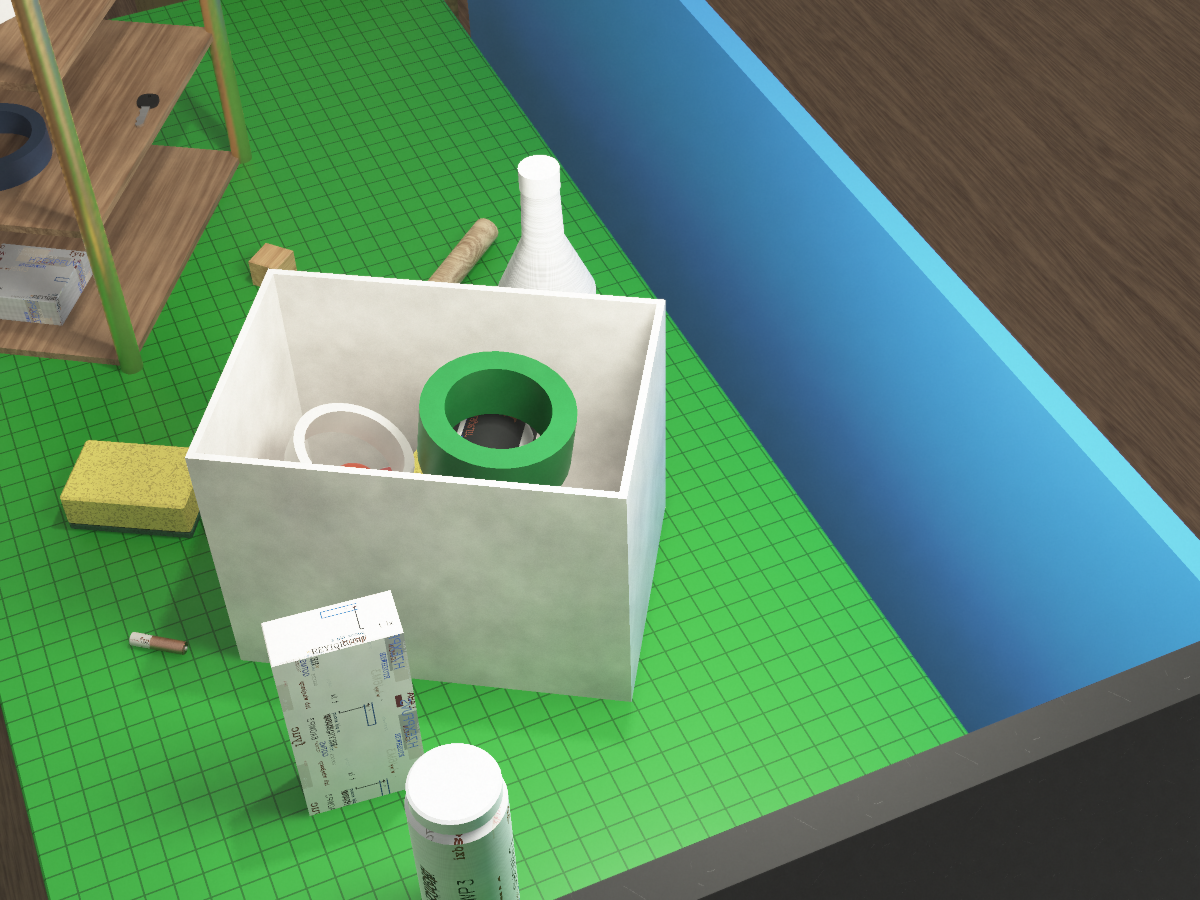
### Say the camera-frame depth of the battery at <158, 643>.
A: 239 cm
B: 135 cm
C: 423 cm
B: 135 cm

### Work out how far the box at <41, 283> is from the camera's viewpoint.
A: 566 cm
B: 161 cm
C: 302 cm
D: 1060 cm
B: 161 cm

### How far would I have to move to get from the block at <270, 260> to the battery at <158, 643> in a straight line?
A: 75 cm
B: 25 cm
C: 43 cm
C: 43 cm

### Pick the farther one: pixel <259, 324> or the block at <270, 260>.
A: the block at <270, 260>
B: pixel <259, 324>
A: the block at <270, 260>

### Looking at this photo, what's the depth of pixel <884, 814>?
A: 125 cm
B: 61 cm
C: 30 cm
B: 61 cm

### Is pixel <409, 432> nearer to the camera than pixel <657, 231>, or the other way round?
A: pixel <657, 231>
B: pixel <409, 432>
B: pixel <409, 432>

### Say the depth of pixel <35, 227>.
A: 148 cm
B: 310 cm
A: 148 cm

